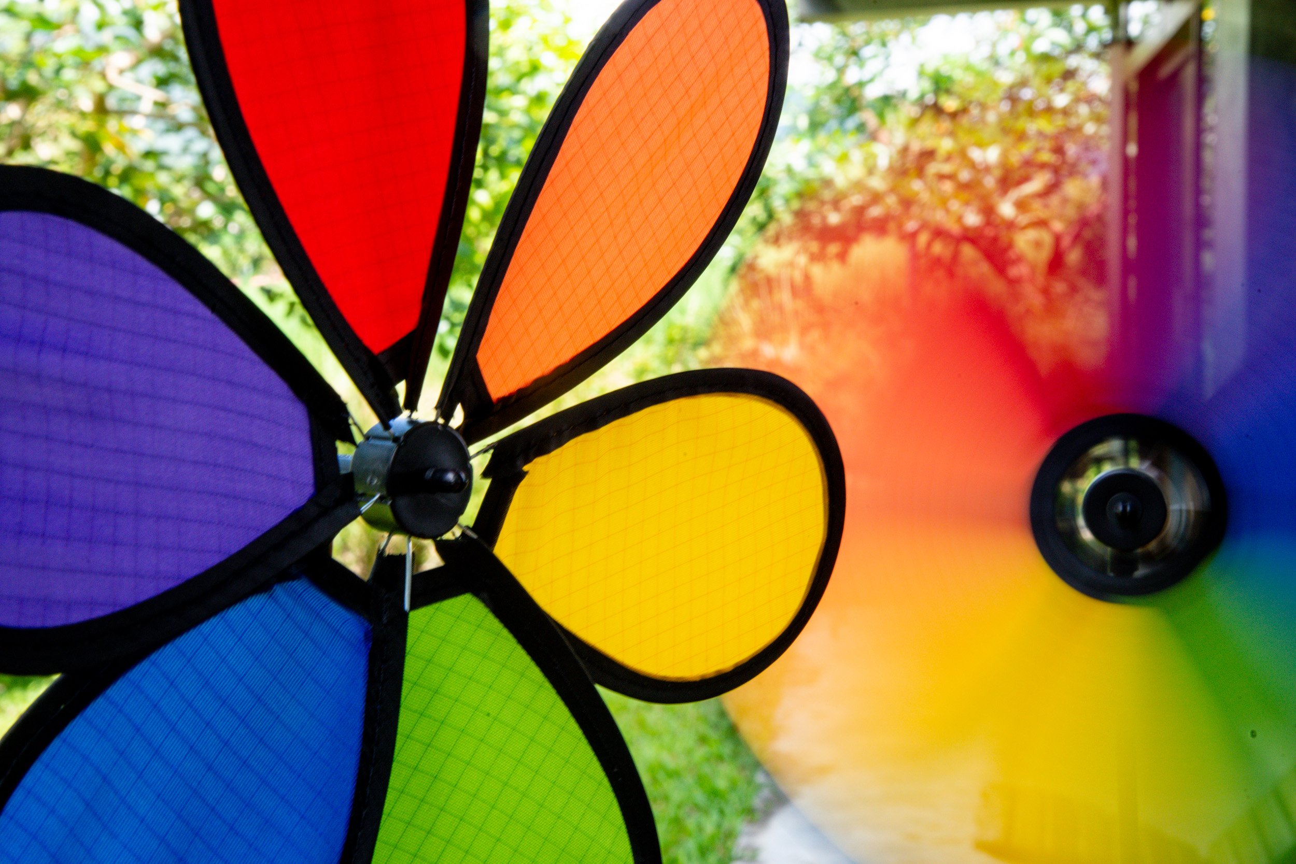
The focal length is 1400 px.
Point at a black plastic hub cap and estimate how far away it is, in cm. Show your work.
Position in the image: (1126, 505)
Edges: (1033, 526), (1222, 485)
Size in the image = √((1222 - 1033)² + (526 - 485)²) = 193 px
Real size ≈ 5.0 cm
Depth = focal length × real size / size in the image = 1400 × 5.0 / 193 = 36.3 cm
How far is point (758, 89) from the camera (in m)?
0.30
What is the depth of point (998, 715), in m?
0.38
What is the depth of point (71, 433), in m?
0.22
